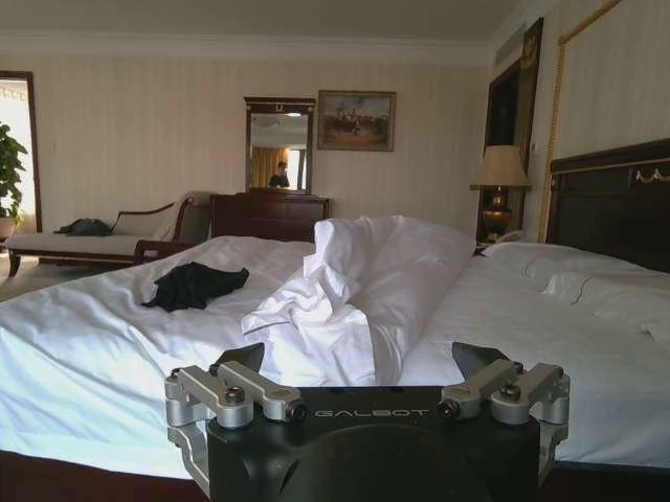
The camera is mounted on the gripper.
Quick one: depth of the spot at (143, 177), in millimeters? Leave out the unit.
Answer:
4483
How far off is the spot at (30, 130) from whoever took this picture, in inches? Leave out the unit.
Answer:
176.2
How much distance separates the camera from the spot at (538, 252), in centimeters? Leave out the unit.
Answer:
205.1
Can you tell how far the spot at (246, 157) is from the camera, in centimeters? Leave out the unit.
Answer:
435.0
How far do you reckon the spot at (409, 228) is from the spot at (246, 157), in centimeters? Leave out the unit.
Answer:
323.8
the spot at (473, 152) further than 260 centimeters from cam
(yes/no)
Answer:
yes
